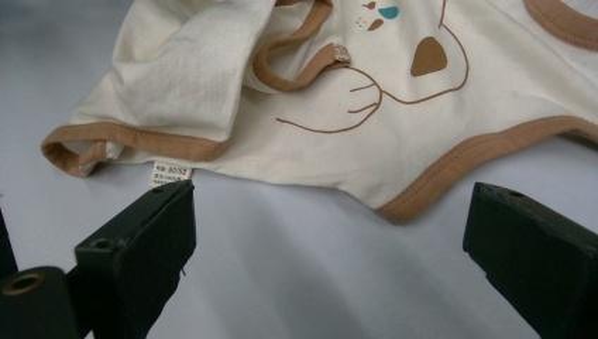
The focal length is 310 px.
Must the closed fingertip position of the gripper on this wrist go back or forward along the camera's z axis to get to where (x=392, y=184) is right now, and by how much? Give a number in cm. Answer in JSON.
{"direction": "forward", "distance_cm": 2.4}

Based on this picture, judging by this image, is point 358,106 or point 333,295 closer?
point 333,295

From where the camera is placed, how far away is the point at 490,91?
0.15 metres

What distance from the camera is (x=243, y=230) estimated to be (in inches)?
5.36

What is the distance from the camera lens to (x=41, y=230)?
0.15m

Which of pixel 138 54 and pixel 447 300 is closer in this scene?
pixel 447 300

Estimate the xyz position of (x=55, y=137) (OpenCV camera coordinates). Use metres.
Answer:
(-0.122, -0.016, 0.153)

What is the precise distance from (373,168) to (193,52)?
3.84 inches

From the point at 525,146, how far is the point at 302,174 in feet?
0.32

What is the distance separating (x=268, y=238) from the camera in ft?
0.44

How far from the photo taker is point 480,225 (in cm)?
7.6

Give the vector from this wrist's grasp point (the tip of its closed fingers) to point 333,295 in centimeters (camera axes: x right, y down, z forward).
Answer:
(0.5, 4.2, 0.6)

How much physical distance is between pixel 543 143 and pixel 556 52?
5.4cm

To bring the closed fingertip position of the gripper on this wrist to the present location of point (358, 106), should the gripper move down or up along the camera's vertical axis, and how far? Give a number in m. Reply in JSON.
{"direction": "up", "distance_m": 0.039}

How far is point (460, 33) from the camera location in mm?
165

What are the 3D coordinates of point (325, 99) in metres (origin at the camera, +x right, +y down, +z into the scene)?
(0.014, -0.038, 0.166)

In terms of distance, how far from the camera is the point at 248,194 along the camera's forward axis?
14.5 cm

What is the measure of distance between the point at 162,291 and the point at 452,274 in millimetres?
101

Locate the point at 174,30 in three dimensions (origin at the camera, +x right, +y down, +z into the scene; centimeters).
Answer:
(-6.6, -7.3, 16.1)

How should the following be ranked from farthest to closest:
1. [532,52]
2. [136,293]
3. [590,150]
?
1. [532,52]
2. [590,150]
3. [136,293]

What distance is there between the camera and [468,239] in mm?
81

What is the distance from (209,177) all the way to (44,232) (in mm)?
85

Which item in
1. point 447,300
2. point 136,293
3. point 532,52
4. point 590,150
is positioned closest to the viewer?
point 136,293

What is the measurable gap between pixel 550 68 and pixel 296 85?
12.8cm

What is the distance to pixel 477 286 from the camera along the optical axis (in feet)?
0.37

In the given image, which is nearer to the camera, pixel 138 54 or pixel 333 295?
pixel 333 295

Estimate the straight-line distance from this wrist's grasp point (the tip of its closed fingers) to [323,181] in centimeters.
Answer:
3.0
